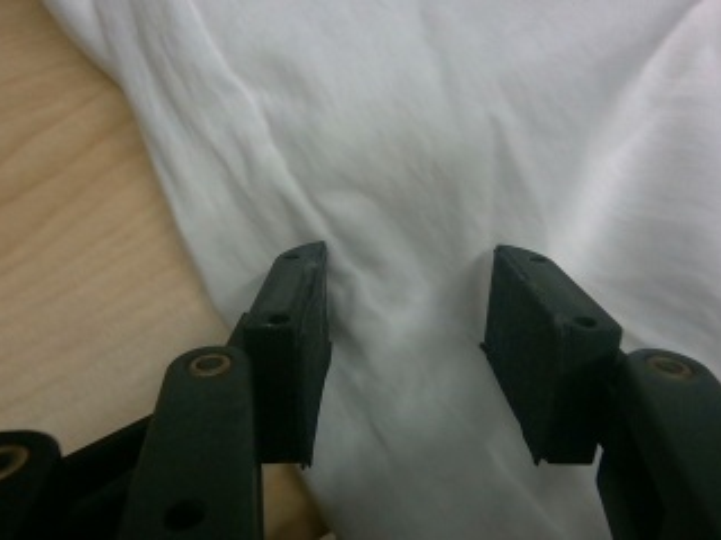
Input: Along the viewing direction, how far away is the point at [271, 327]?
Output: 7.3 centimetres
Input: What's the depth of the point at [715, 169] in this frame?
Output: 12.7 centimetres
Input: From where this photo was taken, how far away is the point at [719, 489]?
Output: 4.9 centimetres
